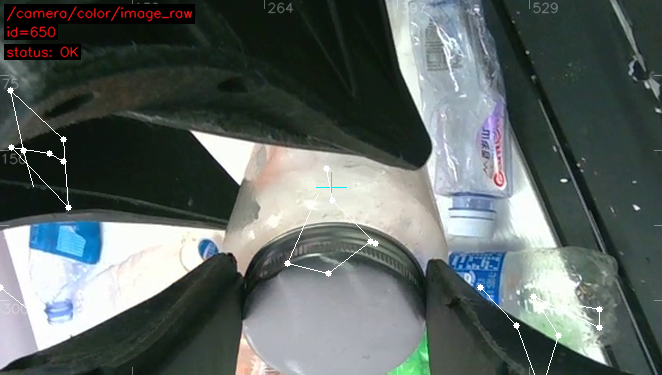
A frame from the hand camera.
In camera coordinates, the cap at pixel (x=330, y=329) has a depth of 5.5 inches.
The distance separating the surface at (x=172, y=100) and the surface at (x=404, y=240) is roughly 2.9 inches.
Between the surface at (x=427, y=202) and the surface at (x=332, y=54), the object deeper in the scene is the surface at (x=427, y=202).
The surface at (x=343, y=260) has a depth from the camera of 5.1 inches.
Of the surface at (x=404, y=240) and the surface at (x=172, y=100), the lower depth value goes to the surface at (x=172, y=100).
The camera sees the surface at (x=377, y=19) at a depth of 5.6 inches.
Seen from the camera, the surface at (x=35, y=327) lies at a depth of 28.6 inches.
